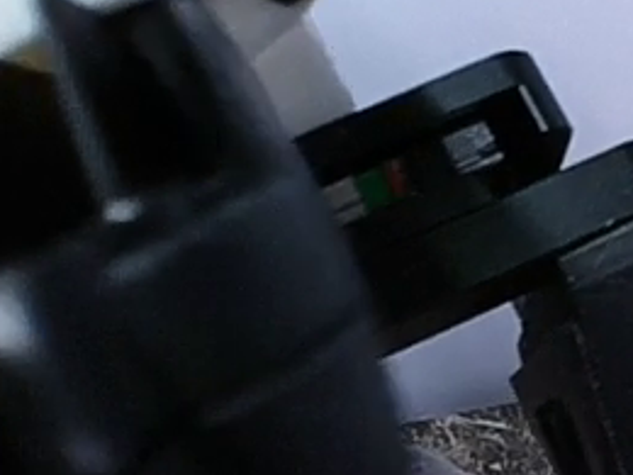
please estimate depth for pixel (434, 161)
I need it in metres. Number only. 0.106
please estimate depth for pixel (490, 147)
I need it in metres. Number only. 0.109
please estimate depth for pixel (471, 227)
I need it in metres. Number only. 0.099
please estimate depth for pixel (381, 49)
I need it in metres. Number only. 0.534
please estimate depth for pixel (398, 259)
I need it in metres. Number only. 0.100
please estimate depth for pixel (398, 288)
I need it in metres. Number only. 0.098
